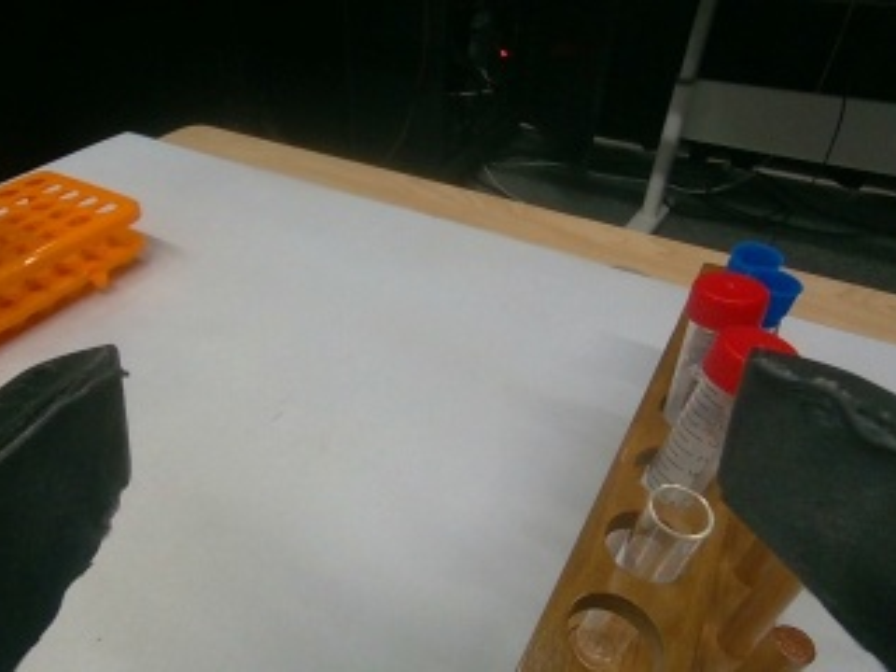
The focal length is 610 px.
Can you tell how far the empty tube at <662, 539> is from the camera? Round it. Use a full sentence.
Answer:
In camera coordinates, the empty tube at <662, 539> has a depth of 15 centimeters.
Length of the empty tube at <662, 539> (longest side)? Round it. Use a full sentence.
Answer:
In the real world, the longest dimension of the empty tube at <662, 539> is about 3 centimeters.
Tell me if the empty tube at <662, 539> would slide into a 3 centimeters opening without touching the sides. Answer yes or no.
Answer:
Yes.
